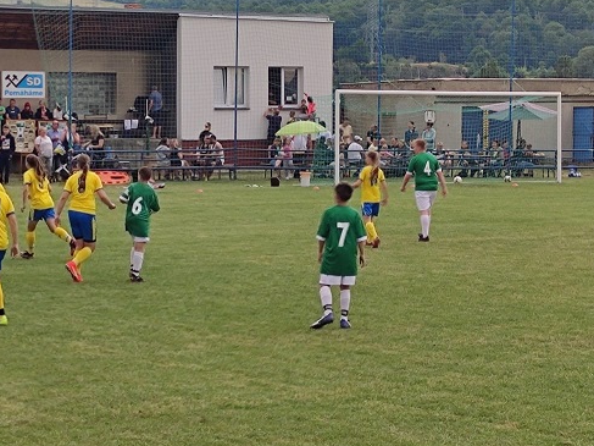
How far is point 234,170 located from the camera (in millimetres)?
38008

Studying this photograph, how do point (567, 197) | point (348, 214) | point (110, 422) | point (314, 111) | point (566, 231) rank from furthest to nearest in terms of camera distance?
1. point (314, 111)
2. point (567, 197)
3. point (566, 231)
4. point (348, 214)
5. point (110, 422)

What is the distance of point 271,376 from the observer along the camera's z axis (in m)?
11.3

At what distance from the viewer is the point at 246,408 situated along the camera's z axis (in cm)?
1014

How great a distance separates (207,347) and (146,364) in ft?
3.15

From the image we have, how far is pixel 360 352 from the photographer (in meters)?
12.5

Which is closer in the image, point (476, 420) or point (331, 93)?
point (476, 420)

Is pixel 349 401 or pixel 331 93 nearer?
pixel 349 401

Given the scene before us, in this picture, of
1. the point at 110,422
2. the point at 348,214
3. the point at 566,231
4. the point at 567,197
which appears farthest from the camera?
the point at 567,197

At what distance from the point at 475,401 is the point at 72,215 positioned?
8354 millimetres

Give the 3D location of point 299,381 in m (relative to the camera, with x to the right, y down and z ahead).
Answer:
(0.02, 1.31, 11.13)

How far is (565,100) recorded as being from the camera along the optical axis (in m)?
48.3

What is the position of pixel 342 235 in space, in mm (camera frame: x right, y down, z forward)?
(450, 122, 13509)

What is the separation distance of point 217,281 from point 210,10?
2526cm

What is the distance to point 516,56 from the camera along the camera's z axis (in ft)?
141

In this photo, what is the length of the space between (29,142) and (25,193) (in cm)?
1765

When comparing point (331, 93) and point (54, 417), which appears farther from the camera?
point (331, 93)

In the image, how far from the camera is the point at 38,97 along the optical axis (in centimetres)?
4044

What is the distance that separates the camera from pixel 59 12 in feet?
127

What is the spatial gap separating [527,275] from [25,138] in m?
21.7

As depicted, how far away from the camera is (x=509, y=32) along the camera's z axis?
4322 centimetres

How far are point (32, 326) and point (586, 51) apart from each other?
37.6 meters

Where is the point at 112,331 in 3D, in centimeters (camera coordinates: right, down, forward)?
(-184, 108, 1339)
